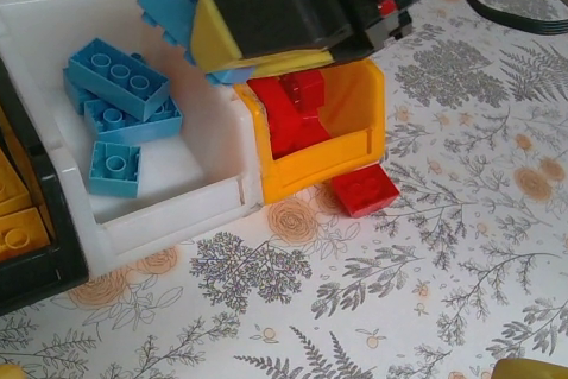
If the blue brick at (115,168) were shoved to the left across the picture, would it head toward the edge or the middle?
the edge

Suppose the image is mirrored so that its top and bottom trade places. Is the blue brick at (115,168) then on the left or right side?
left

